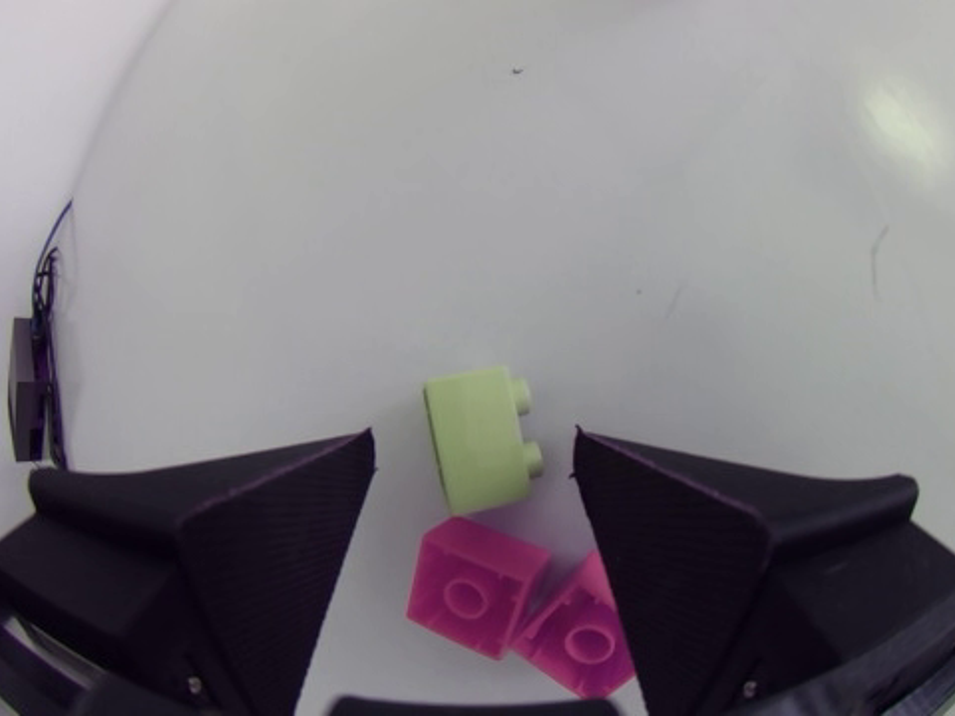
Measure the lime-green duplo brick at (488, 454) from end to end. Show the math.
Real size ≈ 3.1 cm
Edge pixels: (473, 373), (498, 506)
Size in pixels = sqrt((498 - 473)^2 + (506 - 373)^2) = 135 px
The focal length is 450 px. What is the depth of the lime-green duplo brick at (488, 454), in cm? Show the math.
Distance = focal length * real size / size in pixels = 450 * 3.1 / 135 = 10.3 cm
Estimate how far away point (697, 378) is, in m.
0.105
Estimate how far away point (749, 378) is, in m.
0.099
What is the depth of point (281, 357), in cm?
16.9
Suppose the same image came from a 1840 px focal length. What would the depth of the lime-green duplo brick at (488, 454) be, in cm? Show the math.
Distance = focal length * real size / size in pixels = 1840 * 3.1 / 135 = 42.3 cm
